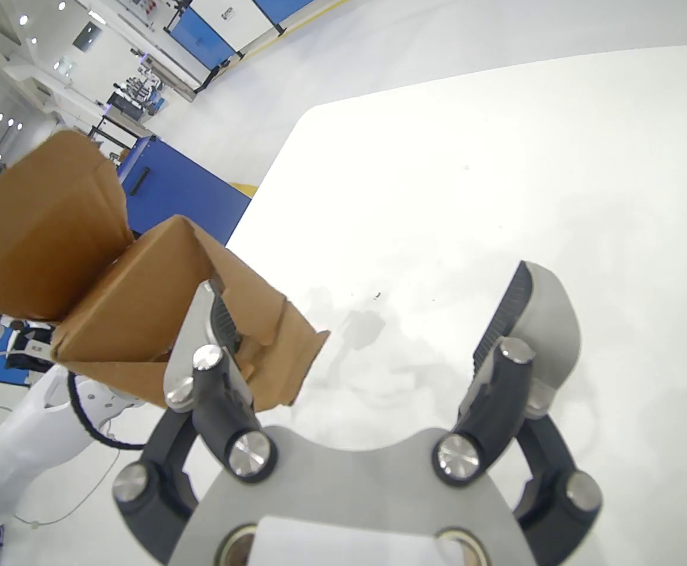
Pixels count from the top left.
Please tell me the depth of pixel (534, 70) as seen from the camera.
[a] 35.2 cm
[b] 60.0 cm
a

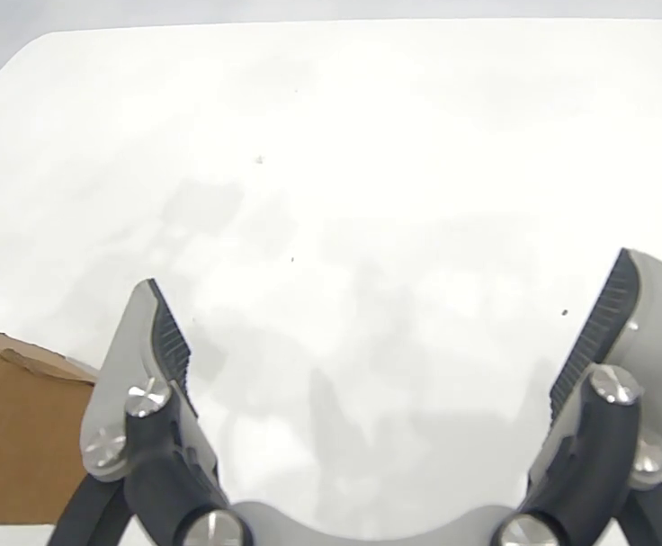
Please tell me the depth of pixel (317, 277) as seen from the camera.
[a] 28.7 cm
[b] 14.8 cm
a

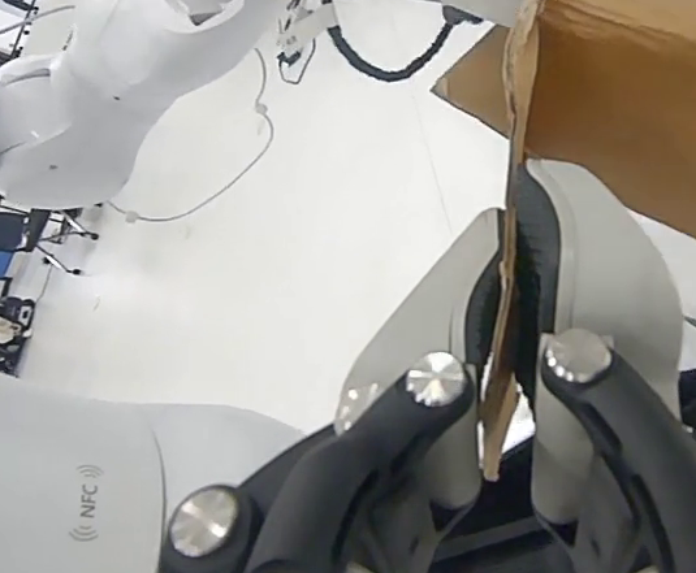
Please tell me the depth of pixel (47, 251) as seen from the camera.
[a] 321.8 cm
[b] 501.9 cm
b

